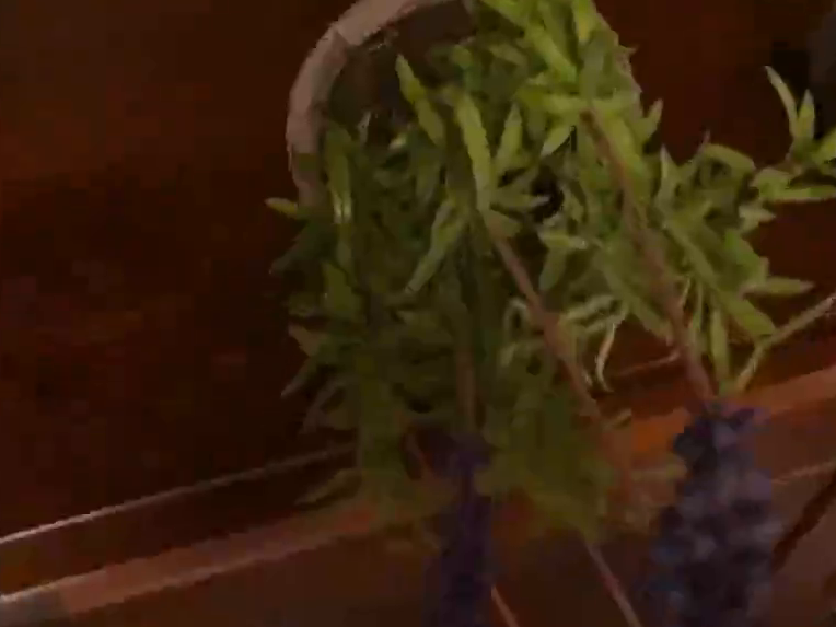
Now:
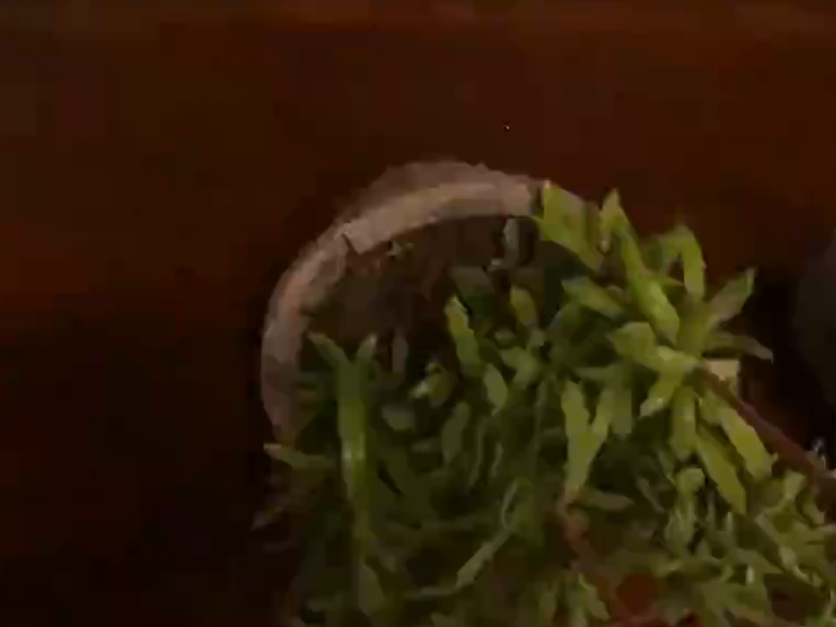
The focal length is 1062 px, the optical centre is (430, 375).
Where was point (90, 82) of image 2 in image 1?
out of view
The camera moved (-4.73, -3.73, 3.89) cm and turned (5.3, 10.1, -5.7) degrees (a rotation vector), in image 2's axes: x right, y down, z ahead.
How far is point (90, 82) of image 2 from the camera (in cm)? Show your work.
Same point in image 1: out of view, so can't triangulate
Depth by eye ~ 36.6 cm
